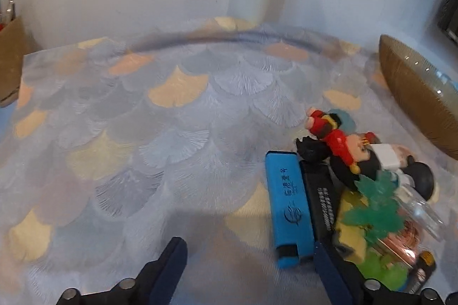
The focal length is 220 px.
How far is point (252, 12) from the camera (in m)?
0.201
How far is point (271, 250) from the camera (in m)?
0.131
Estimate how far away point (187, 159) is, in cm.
15.1
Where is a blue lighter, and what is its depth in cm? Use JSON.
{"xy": [288, 209], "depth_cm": 13.5}
